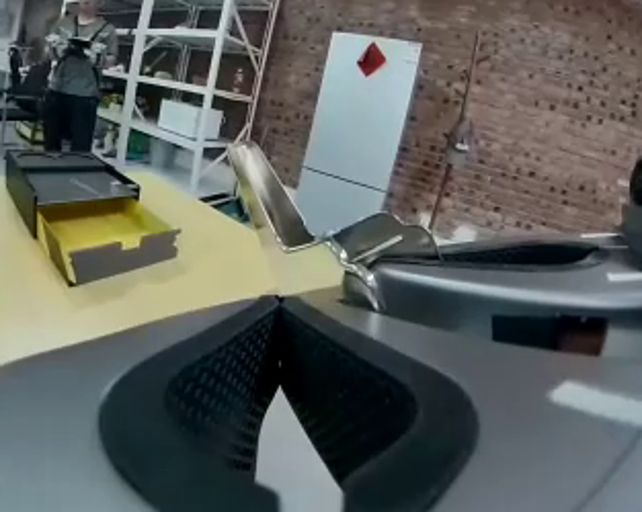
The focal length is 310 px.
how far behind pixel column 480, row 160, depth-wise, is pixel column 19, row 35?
395 cm
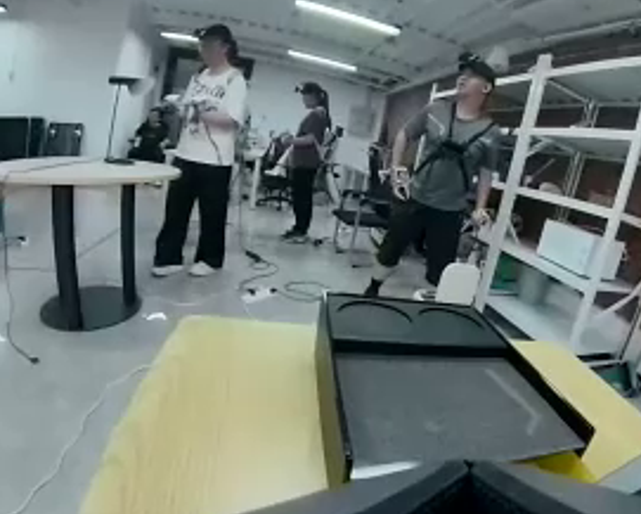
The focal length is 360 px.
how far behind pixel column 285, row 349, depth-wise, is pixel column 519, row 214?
788 cm
